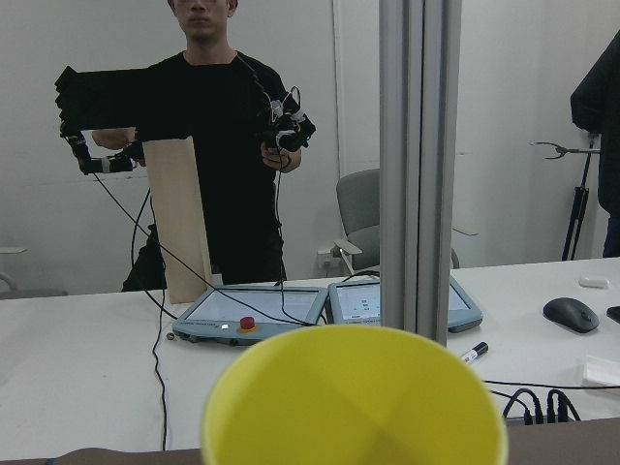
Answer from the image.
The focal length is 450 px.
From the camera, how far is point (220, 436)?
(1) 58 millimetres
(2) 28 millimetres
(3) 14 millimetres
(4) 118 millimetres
4

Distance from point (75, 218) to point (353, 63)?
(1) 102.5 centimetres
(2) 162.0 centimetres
2

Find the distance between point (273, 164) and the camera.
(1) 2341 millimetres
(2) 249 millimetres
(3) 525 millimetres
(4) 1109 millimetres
4

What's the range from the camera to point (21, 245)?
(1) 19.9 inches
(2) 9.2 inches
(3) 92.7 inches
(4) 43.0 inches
3

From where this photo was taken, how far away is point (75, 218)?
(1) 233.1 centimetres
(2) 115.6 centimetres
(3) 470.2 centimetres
1

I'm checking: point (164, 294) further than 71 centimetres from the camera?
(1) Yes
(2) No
1

